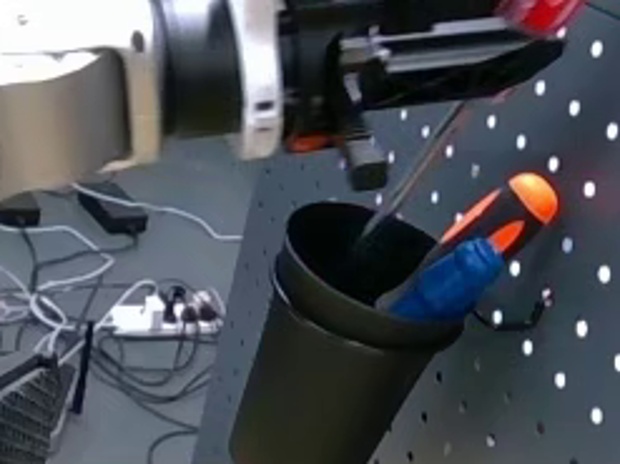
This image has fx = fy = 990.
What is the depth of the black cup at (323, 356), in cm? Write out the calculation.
Real size ≈ 6.2 cm
Edge pixels: (258, 340), (417, 380)
Apparent size = √((417 - 258)² + (380 - 340)²) = 164 px
Distance = focal length · real size / apparent size = 990 · 6.2 / 164 = 37.4 cm
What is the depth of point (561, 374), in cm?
36.6
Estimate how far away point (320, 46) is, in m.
0.30
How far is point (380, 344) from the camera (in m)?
0.35
